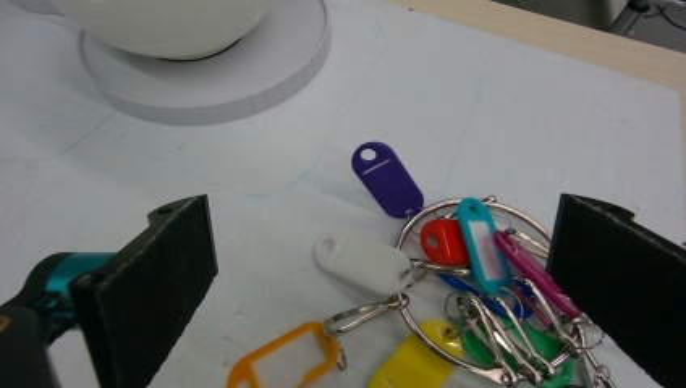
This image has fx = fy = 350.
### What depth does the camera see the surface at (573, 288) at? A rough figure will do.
Maybe 9 centimetres.

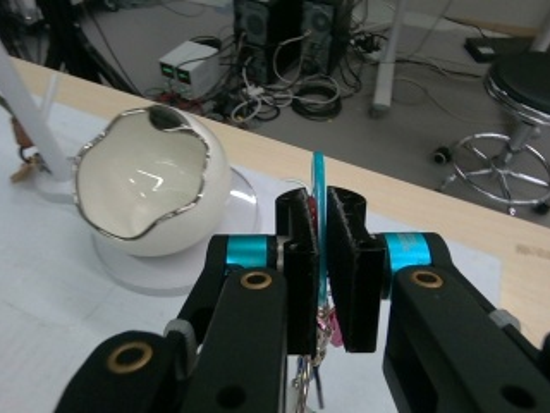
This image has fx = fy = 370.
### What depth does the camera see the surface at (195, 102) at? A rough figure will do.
Maybe 159 centimetres.

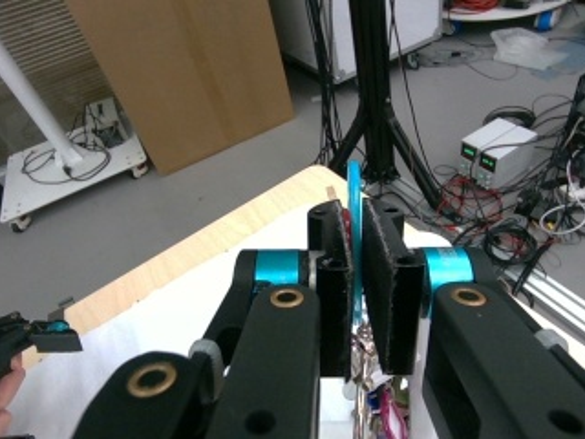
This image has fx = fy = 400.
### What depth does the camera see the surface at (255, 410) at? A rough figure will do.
Maybe 5 centimetres.

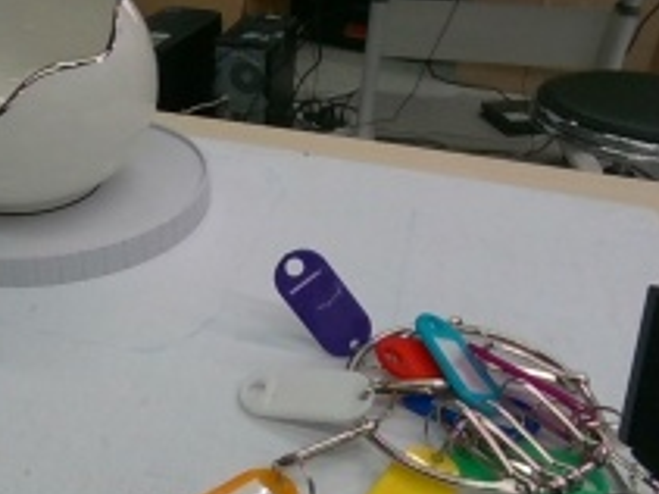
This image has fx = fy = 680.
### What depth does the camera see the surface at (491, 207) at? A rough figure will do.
Maybe 38 centimetres.

